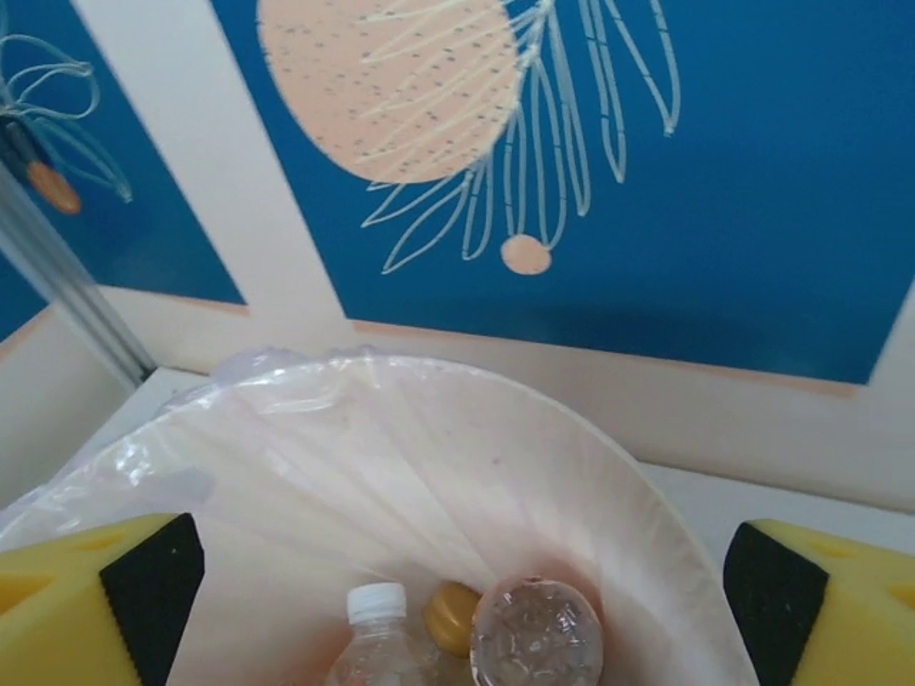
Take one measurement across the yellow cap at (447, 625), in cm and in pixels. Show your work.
Real size ~ 3.5 cm
Edge pixels: (443, 648), (456, 584)
Apparent size = sqrt((456 - 443)**2 + (648 - 584)**2) = 65 px
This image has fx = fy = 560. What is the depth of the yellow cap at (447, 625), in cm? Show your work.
Depth = focal length * real size / apparent size = 560 * 3.5 / 65 = 30.2 cm
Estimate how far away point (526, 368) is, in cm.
48.6
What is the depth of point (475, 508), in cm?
27.9
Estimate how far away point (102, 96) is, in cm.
45.1
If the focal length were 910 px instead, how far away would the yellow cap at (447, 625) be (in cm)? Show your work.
Depth = focal length * real size / apparent size = 910 * 3.5 / 65 = 49.0 cm
